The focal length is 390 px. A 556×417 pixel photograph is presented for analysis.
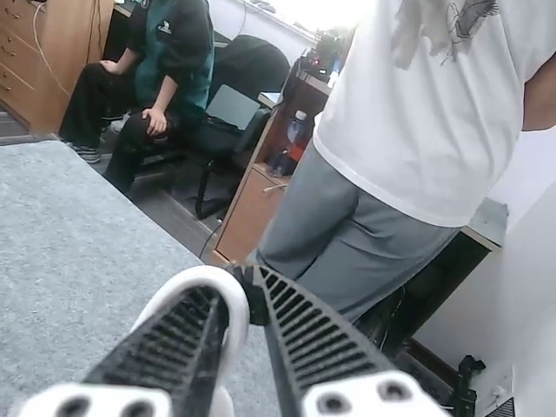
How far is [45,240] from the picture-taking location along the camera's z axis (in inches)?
21.18

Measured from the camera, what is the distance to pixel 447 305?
1.540 metres

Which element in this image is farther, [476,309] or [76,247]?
[476,309]

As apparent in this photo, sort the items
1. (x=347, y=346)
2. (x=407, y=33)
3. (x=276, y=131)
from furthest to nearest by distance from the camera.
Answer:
1. (x=276, y=131)
2. (x=407, y=33)
3. (x=347, y=346)

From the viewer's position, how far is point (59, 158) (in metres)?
0.688

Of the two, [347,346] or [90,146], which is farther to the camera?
[90,146]

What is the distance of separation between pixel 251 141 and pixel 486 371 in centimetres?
120.8

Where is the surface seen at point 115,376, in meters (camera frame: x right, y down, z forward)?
(-0.033, 0.036, 0.082)

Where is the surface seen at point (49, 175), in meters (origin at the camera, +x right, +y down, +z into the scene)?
(-0.363, -0.045, 0.646)

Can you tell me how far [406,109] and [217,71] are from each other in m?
1.211

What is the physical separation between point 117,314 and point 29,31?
156.8 centimetres

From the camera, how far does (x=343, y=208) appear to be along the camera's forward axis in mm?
815

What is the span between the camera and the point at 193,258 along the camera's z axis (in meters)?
0.625

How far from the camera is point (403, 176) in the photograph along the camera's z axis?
72.2cm

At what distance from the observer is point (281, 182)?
4.053 ft

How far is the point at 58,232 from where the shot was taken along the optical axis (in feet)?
1.832

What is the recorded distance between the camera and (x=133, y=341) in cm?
9.2

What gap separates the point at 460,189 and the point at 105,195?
0.625 metres

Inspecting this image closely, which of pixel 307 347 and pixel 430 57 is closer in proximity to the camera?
pixel 307 347

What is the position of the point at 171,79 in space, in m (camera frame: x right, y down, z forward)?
(-0.380, -0.463, 1.487)

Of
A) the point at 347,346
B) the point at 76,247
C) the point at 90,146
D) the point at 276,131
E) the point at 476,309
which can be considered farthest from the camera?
the point at 90,146

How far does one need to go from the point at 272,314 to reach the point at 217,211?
1.753m

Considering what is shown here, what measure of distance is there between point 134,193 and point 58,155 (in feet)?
3.361
